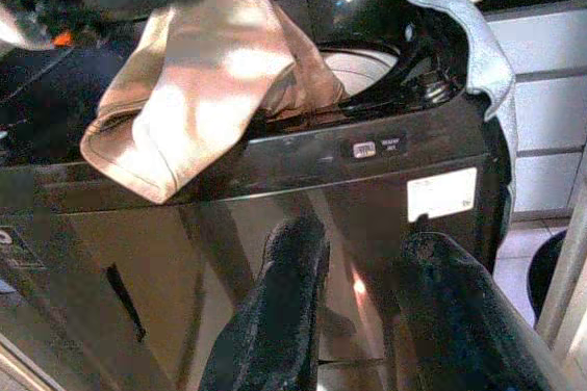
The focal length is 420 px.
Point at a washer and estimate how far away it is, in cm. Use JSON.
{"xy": [312, 181], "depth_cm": 37.0}
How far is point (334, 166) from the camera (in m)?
0.363
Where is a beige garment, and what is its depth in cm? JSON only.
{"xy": [197, 77], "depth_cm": 30.8}
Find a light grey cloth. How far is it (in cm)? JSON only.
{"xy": [475, 36], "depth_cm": 34.8}
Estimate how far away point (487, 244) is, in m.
0.429
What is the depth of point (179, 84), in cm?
30.4
